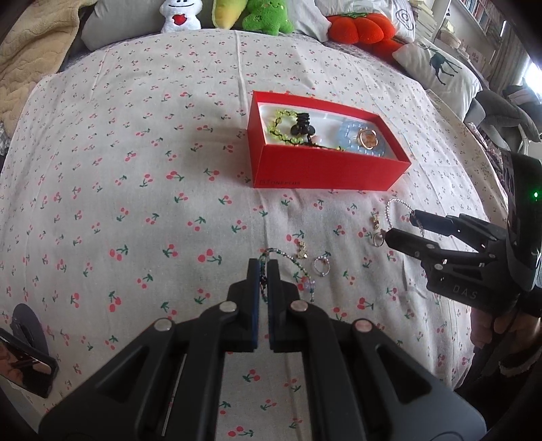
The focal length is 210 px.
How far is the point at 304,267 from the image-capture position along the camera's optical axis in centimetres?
17.1

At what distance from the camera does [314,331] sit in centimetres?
6.0

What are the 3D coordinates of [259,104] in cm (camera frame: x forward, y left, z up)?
(20.7, 0.2, 12.0)

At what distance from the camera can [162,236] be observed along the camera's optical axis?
0.157m

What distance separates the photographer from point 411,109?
0.396m

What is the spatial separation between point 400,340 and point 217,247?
7.51 inches

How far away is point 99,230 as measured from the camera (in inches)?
5.79

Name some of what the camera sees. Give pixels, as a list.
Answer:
- green-and-clear beaded bracelet [298,268]
- phone [24,360]

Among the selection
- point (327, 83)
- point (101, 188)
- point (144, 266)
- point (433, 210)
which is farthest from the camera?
point (327, 83)

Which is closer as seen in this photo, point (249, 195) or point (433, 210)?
point (249, 195)

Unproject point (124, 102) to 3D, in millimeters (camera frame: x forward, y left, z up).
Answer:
(230, 206, 166)

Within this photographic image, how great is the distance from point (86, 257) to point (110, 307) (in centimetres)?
5.2

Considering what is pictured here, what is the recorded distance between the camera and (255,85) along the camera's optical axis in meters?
0.281

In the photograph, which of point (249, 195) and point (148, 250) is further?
point (249, 195)

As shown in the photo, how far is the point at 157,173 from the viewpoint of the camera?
0.183 m

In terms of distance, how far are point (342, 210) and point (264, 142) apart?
10.7 cm

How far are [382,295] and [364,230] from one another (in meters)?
0.071

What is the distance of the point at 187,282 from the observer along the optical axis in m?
0.147
